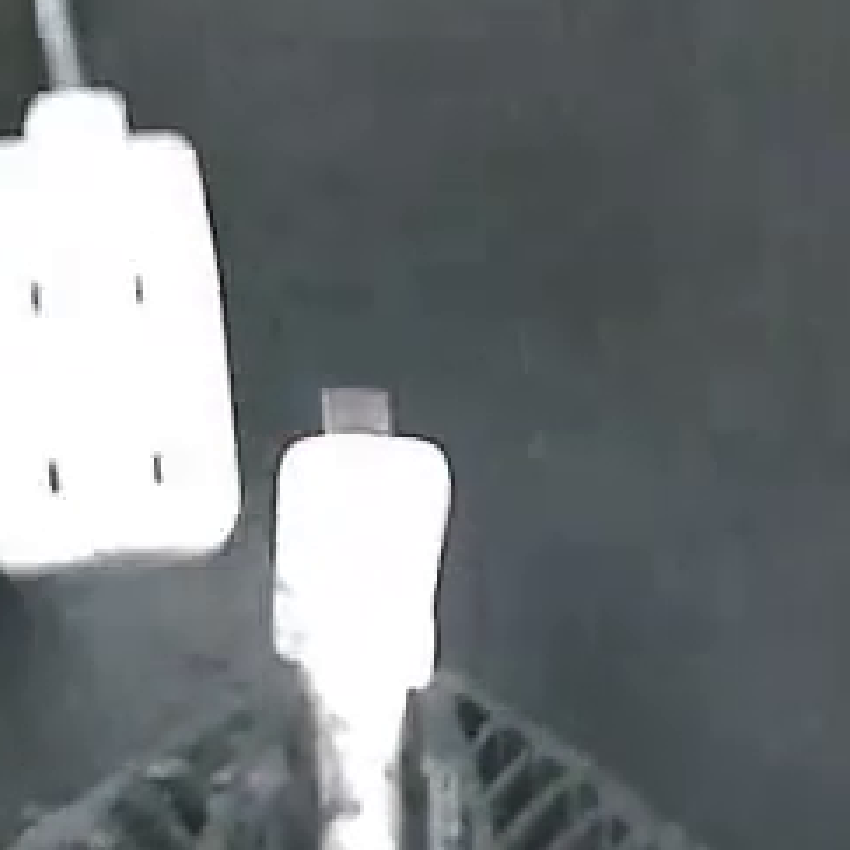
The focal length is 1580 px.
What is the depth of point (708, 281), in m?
0.219
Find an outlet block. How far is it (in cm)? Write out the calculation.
Pixel: (96, 351)
Endpoints: (67, 93), (113, 563)
Apparent span = √((113 - 67)² + (563 - 93)²) = 472 px
Physical span ≈ 6.0 cm
Depth = focal length · physical span / apparent span = 1580 · 6.0 / 472 = 20.1 cm
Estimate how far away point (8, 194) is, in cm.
18.7
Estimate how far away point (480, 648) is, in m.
0.211
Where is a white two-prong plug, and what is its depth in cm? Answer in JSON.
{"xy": [355, 547], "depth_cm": 13.2}
